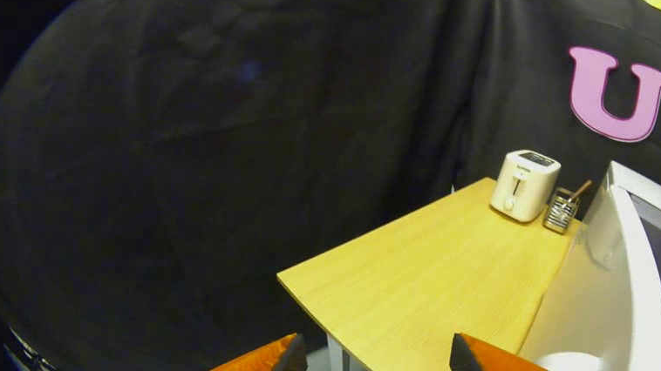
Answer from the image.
The distance from the camera to the table near x=416, y=287 is 36.2 cm.
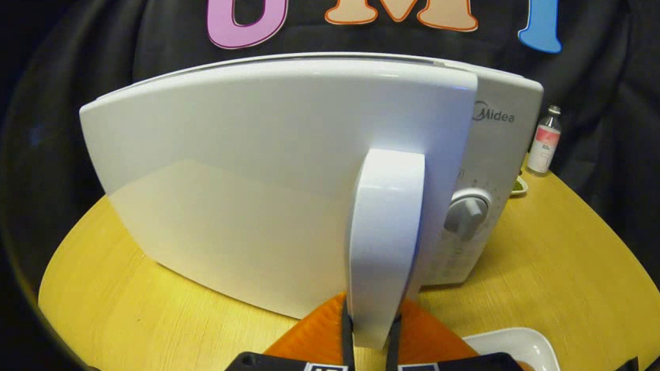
The distance from the camera to the white vertical bar handle near x=385, y=240 is 6.6 cm.
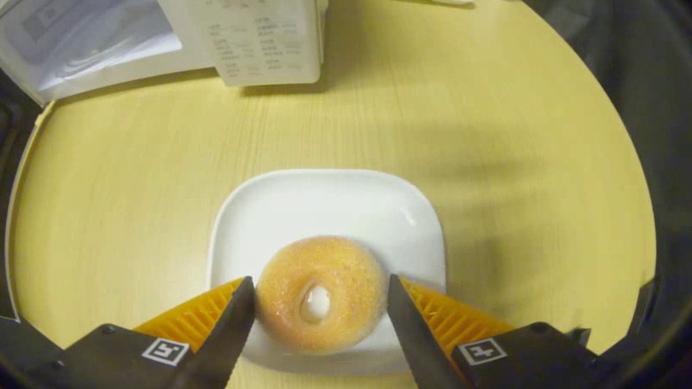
The distance from the camera to the square white plate near x=324, y=203 is 17.8 cm.
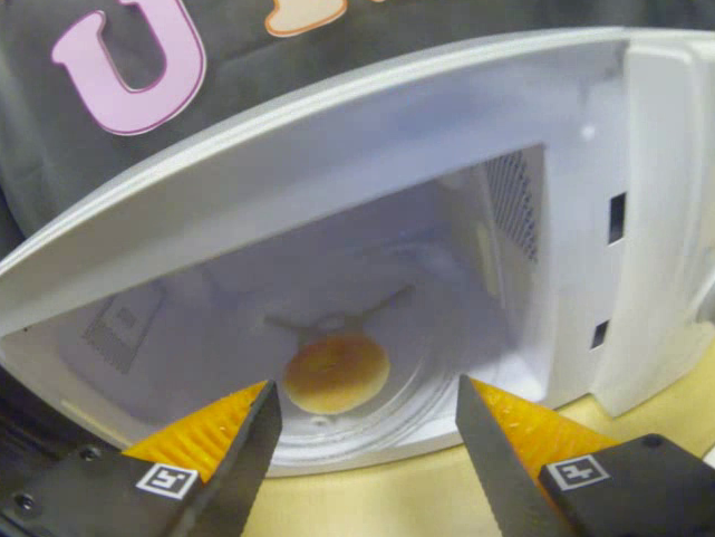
The distance from the camera to the point at x=229, y=438 is 10.0 cm.
